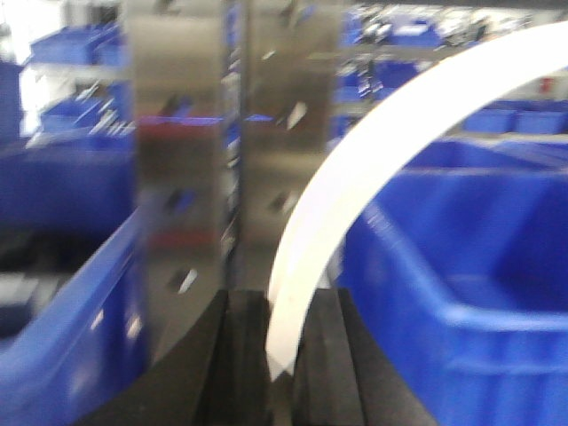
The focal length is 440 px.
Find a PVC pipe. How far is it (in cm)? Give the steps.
Location: (373, 150)
Endpoints: (270, 303), (521, 30)
Size in the image = √((521 − 270)² + (303 − 30)²) = 371 px
True size ≈ 8.2 cm
Depth = focal length × true size ÷ size in the image = 440 × 8.2 ÷ 371 = 9.7 cm
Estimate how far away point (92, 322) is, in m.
0.253
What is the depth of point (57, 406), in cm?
21.9
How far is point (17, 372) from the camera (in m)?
0.197
